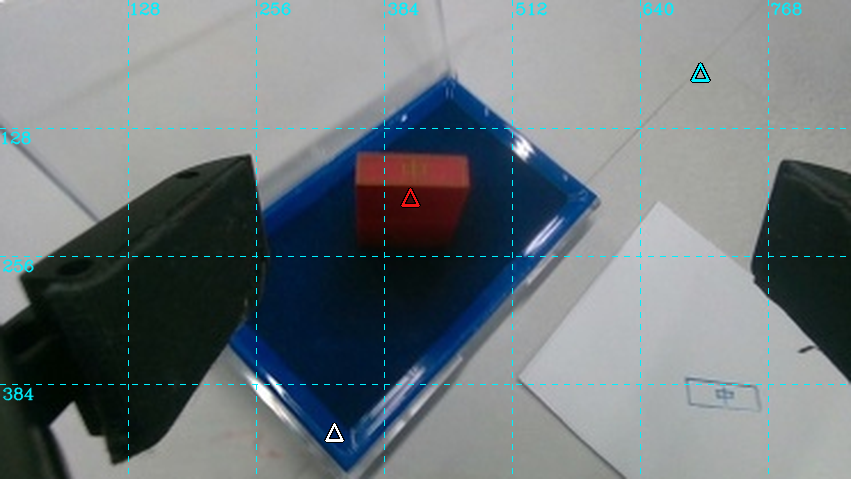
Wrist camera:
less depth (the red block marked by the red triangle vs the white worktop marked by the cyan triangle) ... the red block
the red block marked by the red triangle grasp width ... 0.033 metres
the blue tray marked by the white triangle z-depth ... 0.146 metres
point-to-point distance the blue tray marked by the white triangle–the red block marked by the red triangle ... 0.072 metres
